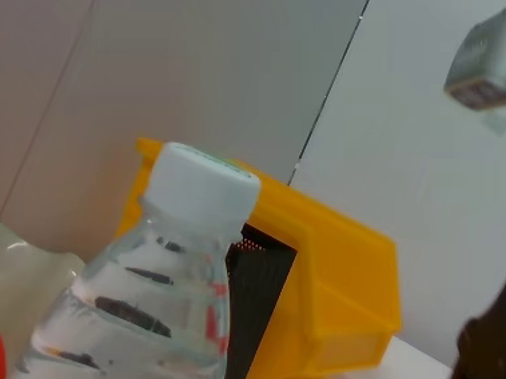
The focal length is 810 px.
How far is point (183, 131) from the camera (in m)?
0.765
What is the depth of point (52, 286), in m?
0.482
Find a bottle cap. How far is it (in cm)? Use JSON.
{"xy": [203, 191], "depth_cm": 22.5}
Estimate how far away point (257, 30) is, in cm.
80.8
